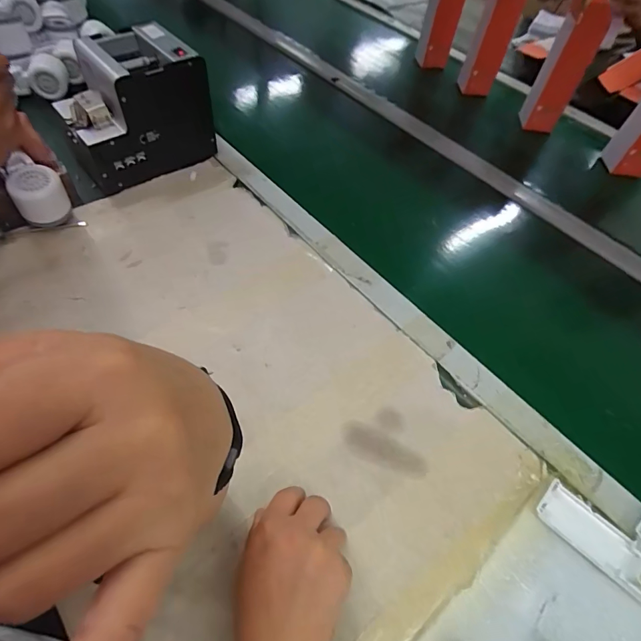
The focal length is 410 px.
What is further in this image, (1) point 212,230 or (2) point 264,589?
(1) point 212,230

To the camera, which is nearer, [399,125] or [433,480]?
[433,480]

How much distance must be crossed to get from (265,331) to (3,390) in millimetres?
380

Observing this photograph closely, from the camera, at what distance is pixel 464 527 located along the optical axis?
1.180 ft

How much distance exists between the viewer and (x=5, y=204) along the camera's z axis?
49.5cm

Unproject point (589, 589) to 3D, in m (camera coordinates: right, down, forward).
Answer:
(0.224, 0.224, 0.341)

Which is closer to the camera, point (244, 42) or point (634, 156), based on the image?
point (634, 156)

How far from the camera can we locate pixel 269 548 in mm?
268

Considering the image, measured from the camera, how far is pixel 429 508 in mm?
367

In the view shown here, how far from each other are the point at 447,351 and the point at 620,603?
261mm

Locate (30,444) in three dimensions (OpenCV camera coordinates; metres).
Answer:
(-0.070, 0.030, 0.096)

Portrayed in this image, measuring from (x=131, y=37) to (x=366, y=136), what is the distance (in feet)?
1.600

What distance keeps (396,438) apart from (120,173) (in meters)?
0.492

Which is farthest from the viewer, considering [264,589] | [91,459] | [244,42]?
[244,42]

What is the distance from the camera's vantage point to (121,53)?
531mm

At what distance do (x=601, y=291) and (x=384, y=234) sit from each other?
48.4cm

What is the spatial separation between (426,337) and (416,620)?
0.915 feet

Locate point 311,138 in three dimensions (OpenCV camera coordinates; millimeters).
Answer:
(-21, -389, 890)

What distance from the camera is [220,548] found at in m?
0.332

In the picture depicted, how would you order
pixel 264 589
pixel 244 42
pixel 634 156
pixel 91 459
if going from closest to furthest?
1. pixel 91 459
2. pixel 264 589
3. pixel 634 156
4. pixel 244 42

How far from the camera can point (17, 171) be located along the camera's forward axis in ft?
1.548

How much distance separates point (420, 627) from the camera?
0.312m

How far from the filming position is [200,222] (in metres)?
0.560
